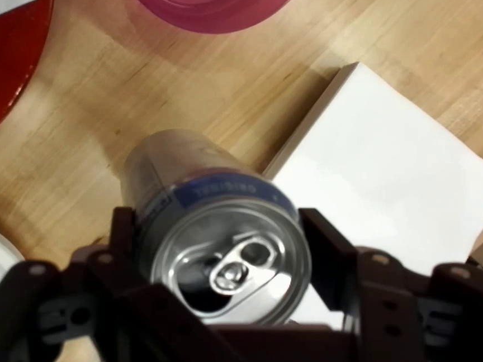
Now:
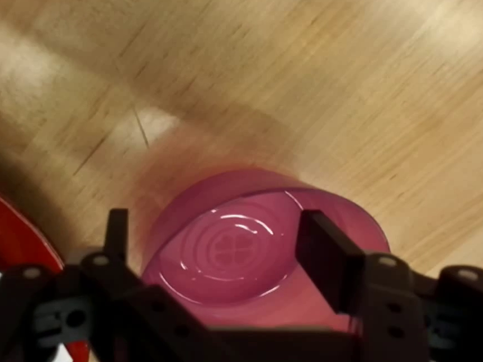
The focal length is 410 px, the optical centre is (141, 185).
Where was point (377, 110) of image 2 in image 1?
out of view
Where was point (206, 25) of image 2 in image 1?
out of view
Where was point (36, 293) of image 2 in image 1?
on the gripper
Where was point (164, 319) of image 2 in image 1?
on the gripper
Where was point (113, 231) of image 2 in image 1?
on the gripper
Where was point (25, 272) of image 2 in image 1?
on the gripper
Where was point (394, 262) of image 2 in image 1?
on the gripper
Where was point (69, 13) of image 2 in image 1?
out of view
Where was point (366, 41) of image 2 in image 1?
out of view
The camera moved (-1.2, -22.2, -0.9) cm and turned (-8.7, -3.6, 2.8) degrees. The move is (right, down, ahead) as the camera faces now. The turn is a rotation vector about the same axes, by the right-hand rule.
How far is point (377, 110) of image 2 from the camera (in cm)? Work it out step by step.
In image 1: out of view, so can't triangulate
Depth: about 19.7 cm
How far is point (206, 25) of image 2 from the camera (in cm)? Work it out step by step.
In image 1: out of view, so can't triangulate
Depth: about 17.2 cm
